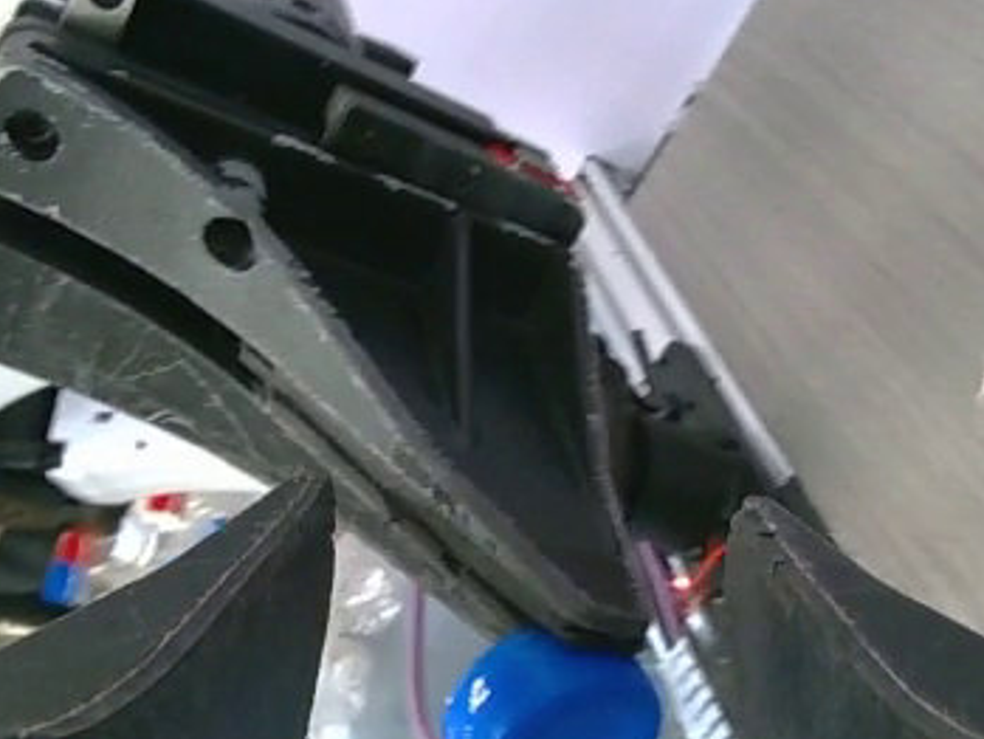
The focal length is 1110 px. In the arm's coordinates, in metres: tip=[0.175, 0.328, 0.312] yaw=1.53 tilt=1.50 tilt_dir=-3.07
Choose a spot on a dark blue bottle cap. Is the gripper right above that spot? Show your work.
Dark blue bottle cap: at (551, 726)
Going straight down, the gripper lands at: (580, 523)
Gap right in the image ≈ -0.008 m
Gap up in the image ≈ -0.025 m
Image right, in the arm's axes = (cos(yaw), sin(yaw)) = (cos(1.53), sin(1.53)) = (0.041, 0.999)
Image up, in the arm's axes = (-sin(yaw), cos(yaw)) = (-0.999, 0.041)
Move = gap right · image right + gap up · image up = -0.008 · (0.041, 0.999) + (-0.025) · (-0.999, 0.041) = (0.025, -0.009) m
Target = tip + move = (0.175, 0.328) + (0.025, -0.009) = (0.200, 0.319) m
Length of the move = √(0.025² + (-0.009)²) = 0.027 m
Lined up (within 0.02 m)? 0.027 ≥ 0.02, so no
